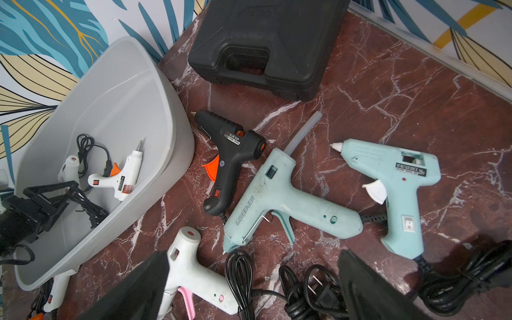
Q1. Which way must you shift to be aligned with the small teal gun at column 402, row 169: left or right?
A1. Pretty sure it's right.

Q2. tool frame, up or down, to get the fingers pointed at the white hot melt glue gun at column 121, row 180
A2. Move down.

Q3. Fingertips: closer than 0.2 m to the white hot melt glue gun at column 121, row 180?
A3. No.

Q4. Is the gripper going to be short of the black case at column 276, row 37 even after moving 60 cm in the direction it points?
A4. No.

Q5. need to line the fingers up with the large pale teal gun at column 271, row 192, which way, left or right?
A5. Should be right.

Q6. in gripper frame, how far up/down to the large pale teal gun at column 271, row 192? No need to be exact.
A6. Move 6 cm down.

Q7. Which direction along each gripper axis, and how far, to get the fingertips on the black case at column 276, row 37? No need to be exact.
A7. Move the gripper 3 cm right, 12 cm up and 24 cm forward.

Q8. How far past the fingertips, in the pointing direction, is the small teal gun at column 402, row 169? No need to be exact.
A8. Around 12 cm forward.

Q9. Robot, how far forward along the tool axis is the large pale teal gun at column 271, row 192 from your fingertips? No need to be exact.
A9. I'd say 14 cm.

